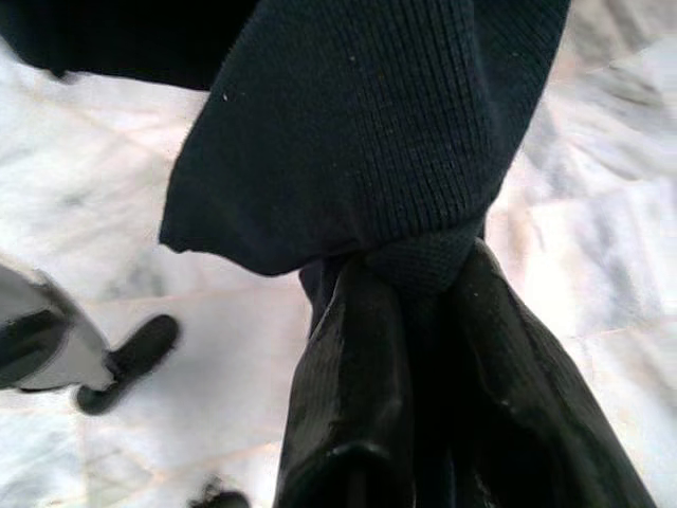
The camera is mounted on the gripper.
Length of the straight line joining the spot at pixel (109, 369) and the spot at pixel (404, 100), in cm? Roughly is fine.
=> 68
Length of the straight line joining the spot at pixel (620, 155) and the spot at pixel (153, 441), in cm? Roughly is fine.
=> 110
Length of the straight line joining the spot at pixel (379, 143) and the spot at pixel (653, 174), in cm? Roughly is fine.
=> 113
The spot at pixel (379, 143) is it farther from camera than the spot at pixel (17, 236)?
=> No.
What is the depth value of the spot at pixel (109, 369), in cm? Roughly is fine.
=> 62
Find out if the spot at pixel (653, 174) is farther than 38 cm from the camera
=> Yes.
